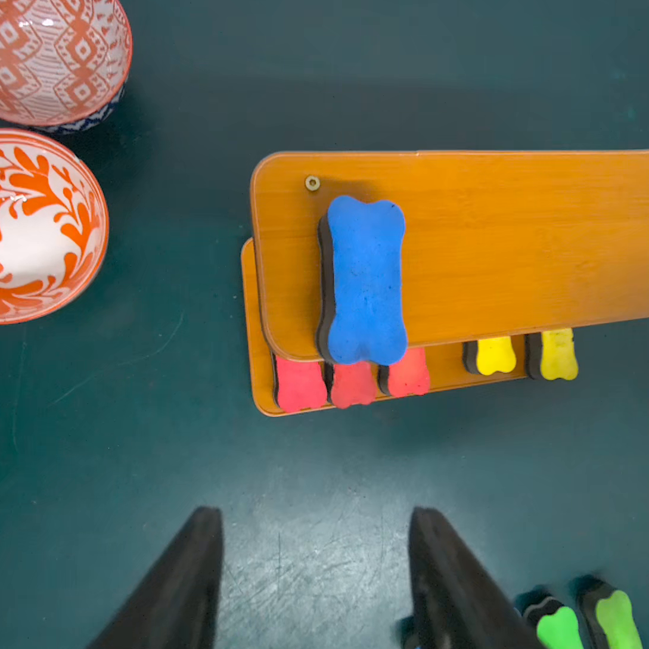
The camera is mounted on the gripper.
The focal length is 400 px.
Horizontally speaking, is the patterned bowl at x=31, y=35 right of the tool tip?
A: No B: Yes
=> A: No
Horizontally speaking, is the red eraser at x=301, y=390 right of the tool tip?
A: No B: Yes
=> A: No
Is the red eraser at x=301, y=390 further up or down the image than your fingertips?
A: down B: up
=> B: up
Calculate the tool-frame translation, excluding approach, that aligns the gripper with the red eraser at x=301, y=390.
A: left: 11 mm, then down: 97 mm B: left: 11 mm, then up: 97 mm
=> A: left: 11 mm, then down: 97 mm
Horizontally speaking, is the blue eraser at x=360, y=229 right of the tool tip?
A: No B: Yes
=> B: Yes
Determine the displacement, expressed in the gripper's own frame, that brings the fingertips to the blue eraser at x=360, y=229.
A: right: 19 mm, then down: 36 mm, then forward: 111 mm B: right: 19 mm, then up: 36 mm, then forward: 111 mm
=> B: right: 19 mm, then up: 36 mm, then forward: 111 mm
